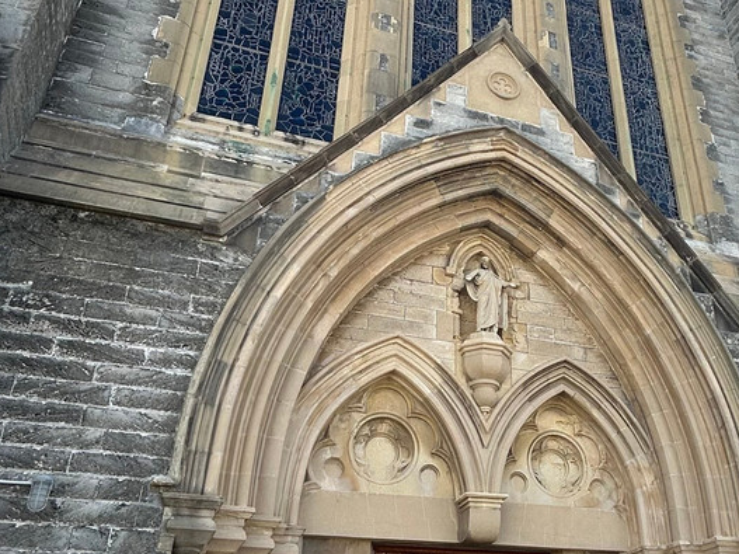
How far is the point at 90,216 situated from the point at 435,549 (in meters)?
3.43

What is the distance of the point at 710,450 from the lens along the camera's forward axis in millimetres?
6620

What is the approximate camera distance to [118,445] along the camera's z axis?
5352mm

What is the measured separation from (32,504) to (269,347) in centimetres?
166

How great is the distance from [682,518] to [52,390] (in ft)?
15.0

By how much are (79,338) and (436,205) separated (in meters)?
2.87

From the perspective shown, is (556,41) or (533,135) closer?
(533,135)

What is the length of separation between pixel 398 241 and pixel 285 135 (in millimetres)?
1446

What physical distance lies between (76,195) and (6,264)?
0.63 metres

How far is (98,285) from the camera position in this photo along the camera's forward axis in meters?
5.85

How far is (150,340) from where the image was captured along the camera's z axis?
18.8 feet

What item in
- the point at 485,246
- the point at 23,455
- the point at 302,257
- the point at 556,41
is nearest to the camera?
the point at 23,455

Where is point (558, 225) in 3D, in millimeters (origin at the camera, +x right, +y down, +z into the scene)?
(1656, -452, 7323)

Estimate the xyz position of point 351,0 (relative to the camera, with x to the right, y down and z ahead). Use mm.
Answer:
(-174, -2811, 8683)

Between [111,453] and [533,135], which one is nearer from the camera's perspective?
[111,453]

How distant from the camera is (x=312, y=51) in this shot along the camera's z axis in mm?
8289

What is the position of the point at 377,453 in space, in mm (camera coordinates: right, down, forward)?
(89, 1337, 6706)

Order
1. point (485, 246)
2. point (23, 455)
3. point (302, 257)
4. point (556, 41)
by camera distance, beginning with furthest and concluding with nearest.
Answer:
point (556, 41)
point (485, 246)
point (302, 257)
point (23, 455)

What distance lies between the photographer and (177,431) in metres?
5.46

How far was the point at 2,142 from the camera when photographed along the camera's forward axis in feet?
19.8

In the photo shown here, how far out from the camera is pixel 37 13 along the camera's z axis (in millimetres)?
6209

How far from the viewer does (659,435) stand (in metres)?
6.90

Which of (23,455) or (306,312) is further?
(306,312)
